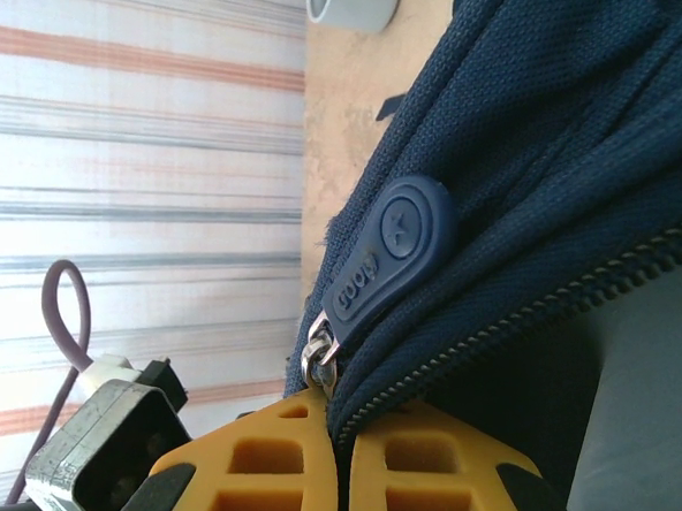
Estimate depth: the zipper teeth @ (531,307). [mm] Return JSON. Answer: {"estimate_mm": 59}
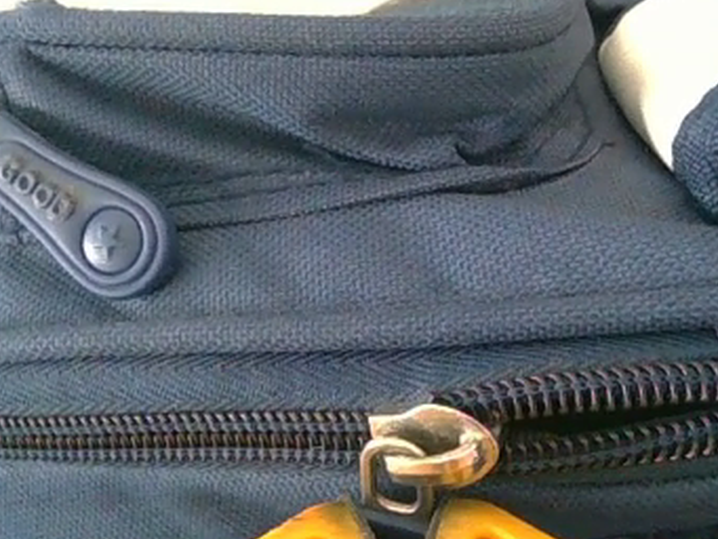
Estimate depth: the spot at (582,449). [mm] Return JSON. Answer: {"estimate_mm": 104}
